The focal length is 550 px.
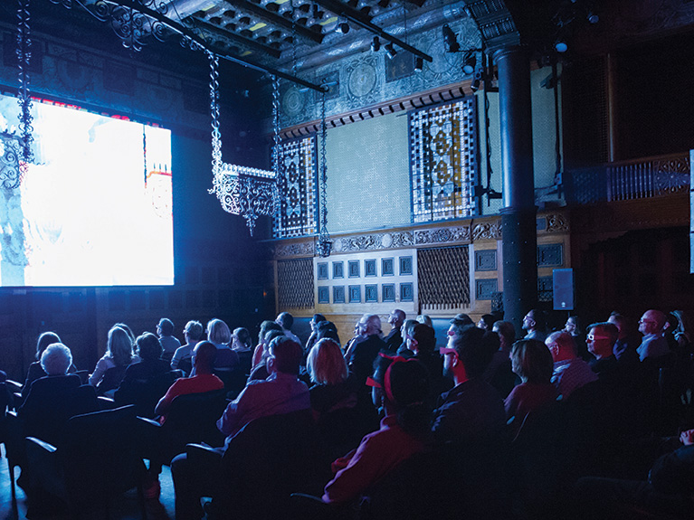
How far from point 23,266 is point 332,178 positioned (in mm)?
6501

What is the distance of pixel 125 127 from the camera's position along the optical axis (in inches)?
427

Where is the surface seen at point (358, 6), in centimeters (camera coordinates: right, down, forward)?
(22, -493, 1074)

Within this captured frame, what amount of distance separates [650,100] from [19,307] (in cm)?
1181

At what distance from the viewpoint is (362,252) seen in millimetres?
11903

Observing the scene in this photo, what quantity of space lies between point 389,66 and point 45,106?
6.72 meters

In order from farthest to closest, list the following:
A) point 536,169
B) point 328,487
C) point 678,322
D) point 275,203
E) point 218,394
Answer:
point 275,203, point 536,169, point 678,322, point 218,394, point 328,487

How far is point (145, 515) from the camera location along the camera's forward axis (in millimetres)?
3609

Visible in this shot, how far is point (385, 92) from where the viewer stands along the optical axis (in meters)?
11.5

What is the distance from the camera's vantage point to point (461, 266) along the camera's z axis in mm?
10797

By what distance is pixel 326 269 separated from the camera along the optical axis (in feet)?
40.7

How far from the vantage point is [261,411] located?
9.64 feet

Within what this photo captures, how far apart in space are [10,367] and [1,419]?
5472 millimetres

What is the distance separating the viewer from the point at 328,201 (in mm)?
12446

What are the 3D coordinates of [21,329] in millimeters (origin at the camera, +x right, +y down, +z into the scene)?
(-5702, 1220, 9256)

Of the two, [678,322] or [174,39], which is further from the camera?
[174,39]

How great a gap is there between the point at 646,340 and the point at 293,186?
351 inches

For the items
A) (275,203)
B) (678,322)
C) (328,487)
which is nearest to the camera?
(328,487)

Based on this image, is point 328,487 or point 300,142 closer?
point 328,487

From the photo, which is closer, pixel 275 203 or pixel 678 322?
pixel 678 322

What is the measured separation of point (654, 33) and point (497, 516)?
9020 millimetres

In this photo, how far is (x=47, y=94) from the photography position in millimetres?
9710

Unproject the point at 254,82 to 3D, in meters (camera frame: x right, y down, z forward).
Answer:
(-2.27, -4.35, 13.35)
